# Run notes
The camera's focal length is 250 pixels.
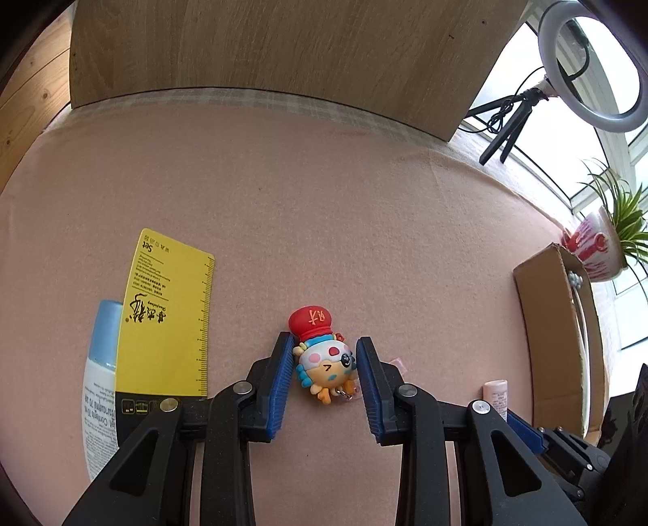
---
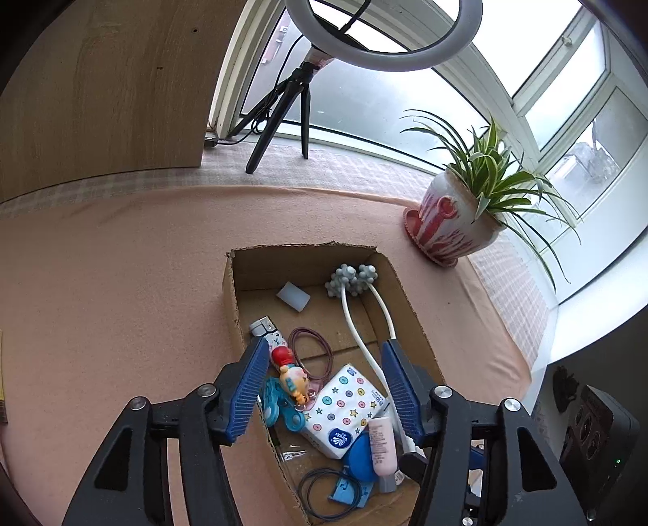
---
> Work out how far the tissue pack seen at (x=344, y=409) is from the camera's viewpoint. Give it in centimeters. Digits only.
18.5
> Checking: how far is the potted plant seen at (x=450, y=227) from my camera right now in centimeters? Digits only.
36.1
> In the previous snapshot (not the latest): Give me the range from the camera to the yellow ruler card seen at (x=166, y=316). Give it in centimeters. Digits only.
8.9
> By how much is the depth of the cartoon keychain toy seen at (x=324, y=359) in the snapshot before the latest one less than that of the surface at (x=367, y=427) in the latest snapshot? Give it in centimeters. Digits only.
8.2
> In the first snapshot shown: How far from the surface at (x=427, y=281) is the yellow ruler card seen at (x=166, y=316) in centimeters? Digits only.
16.4
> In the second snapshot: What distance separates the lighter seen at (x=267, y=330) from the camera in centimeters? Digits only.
21.0
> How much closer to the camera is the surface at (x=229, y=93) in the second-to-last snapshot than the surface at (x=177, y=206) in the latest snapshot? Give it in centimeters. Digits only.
5.7
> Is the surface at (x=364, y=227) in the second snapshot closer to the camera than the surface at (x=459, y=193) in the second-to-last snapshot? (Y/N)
N
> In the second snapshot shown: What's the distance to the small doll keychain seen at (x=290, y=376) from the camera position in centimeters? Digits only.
18.1
